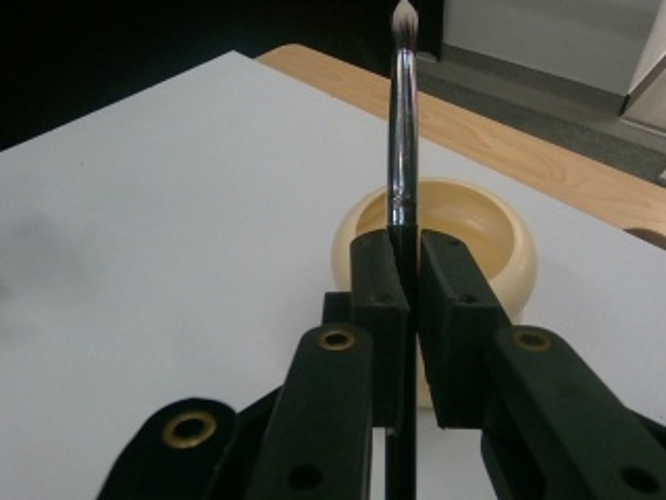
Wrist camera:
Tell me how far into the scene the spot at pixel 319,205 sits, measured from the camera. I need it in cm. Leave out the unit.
39.0
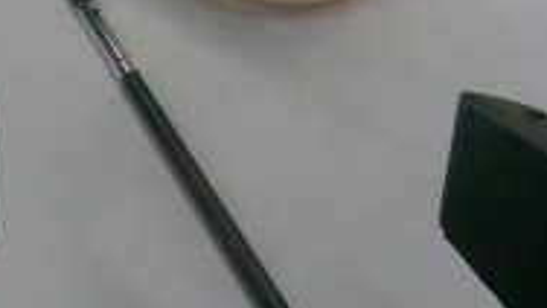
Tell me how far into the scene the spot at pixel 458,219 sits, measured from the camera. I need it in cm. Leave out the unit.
10.4
